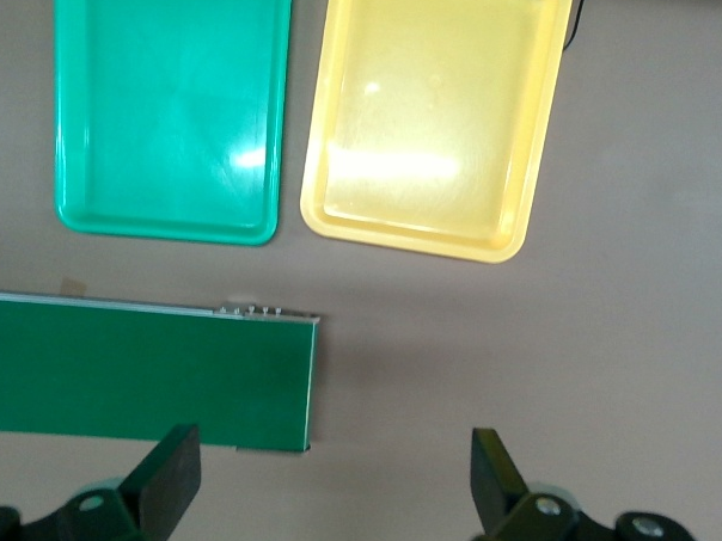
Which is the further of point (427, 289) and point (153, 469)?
point (427, 289)

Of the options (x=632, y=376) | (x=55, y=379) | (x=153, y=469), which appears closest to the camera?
(x=153, y=469)

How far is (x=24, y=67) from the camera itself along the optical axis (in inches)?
21.02

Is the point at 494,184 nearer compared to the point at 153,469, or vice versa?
the point at 153,469

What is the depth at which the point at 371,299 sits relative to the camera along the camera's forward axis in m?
0.573

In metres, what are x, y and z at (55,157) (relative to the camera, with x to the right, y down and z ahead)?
(-0.345, -0.128, 0.524)

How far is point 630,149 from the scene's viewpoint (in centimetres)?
55.4

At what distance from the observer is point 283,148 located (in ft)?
1.799

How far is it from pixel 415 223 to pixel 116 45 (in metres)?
0.403

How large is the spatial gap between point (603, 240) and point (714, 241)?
0.144 metres

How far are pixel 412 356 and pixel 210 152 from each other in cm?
34.9

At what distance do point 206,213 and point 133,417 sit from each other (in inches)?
9.65

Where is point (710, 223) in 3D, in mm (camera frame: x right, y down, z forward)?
(439, -58, 566)

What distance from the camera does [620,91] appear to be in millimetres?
545

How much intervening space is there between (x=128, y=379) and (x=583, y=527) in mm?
513

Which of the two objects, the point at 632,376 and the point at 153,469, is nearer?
the point at 153,469

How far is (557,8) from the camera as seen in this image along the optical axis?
507 mm

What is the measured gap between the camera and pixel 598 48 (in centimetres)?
53.8

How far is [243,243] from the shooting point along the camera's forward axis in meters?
0.540

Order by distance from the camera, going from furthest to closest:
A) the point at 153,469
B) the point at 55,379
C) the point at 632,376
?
1. the point at 632,376
2. the point at 55,379
3. the point at 153,469

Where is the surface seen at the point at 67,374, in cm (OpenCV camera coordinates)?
(-32.0, 11.4, 50.7)

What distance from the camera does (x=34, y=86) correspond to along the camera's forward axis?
1.759 feet

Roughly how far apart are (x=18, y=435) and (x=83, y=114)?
1.342 feet
